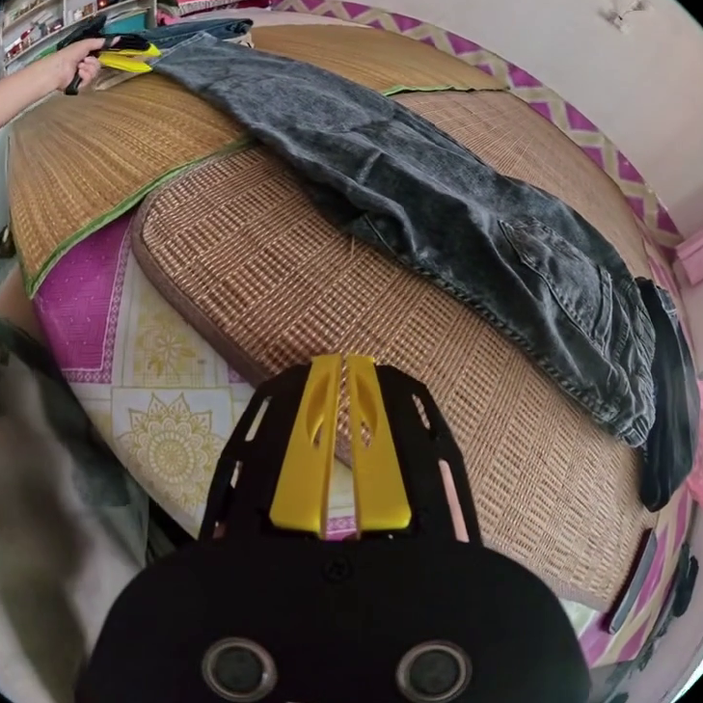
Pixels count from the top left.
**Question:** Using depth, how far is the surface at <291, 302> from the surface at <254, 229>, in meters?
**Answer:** Somewhere around 0.194 meters.

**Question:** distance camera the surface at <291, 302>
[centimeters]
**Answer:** Somewhere near 52.3 centimeters.

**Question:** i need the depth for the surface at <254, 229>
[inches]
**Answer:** Roughly 21.4 inches.

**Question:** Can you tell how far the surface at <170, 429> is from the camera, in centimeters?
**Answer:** It's 42.0 centimeters away.

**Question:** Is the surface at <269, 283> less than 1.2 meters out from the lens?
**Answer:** yes

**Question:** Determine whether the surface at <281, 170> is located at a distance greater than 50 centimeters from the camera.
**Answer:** yes

